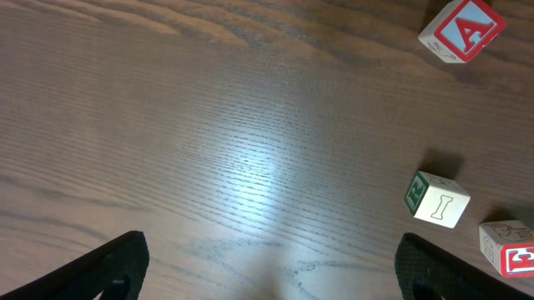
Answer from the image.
Input: If this image were rotated 180 degrees, which side of the cube at 436,199 would the gripper be on, left or right?
Output: Right.
Input: Say the cube at 436,199 is blown rightward. Does it drift toward the edge or the middle of the image?
Output: The edge.
Input: Does the red-and-white block at 465,25 appear somewhere other than right of the photo's centre?
Output: No.
Input: Would a leftward sideways sweep of the gripper, in the camera's view, be the direction that could clip the red-and-white block at 465,25?
Output: No.
